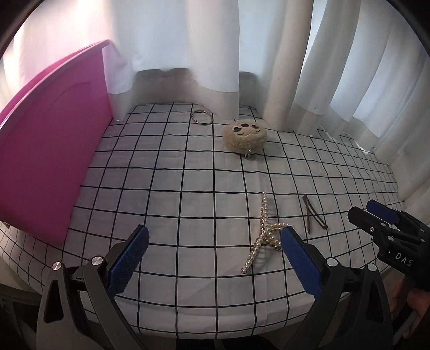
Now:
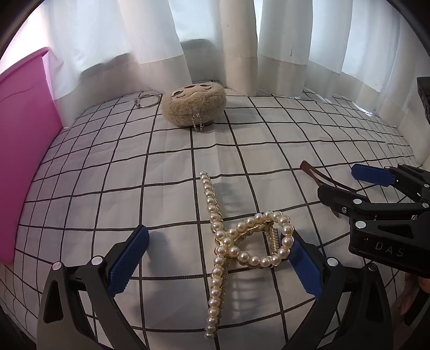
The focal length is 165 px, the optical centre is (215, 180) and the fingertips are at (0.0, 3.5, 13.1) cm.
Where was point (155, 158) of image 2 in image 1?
[220, 174]
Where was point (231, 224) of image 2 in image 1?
[269, 220]
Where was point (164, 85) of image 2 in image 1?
[220, 111]
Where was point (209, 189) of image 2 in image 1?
[265, 200]
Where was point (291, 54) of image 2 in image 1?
[315, 108]
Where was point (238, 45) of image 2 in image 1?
[281, 95]
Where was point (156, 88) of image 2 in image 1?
[209, 109]
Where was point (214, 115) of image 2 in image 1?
[258, 150]
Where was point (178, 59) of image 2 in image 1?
[235, 94]
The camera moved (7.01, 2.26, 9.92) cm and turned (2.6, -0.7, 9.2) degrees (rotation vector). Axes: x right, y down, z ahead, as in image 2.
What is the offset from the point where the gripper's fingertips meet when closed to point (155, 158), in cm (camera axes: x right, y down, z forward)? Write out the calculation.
In image 1: (220, 174)
Lens distortion: small
With the camera's turn undone = (220, 174) rotated by (-2.6, 0.7, -9.2) degrees = (222, 181)
Disparity in x = 222 − 155 = 67 px
Pixels from centre = 222 − 215 = 7 px
Depth = (focal length × move right − pixels from centre × move ahead) ÷ disparity = (165 × 7.01 − 7 × 9.92) ÷ 67 = (1156.65 − 69.44) ÷ 67 = 1087.21 ÷ 67 = 16.2 cm
Right of the camera ≈ -6.2 cm
Down from the camera ≈ -2.2 cm
Offset = (right, down, depth) − fingertips = (-6.2, -2.2, 16.2) − (0.0, 3.5, 13.1) = (-6.2, -5.7, 3.1) cm
Between the fingers? no
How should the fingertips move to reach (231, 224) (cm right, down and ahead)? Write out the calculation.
In image 1: (269, 220)
Lens distortion: too large to triangulate
Depth by eye ≈ 12.0 cm
Right of the camera = (x − centre x) × depth ÷ focal length = (231 − 215) × 12.0 ÷ 165 = 1.2 cm
Down from the camera = (y − centre y) × depth ÷ focal length = (224 − 180) × 12.0 ÷ 165 = 3.2 cm
Offset = (right, down, depth) − fingertips = (1.2, 3.2, 12.0) − (0.0, 3.5, 13.1) = (1.2, -0.3, -1.1) cm
Between the fingers? yes
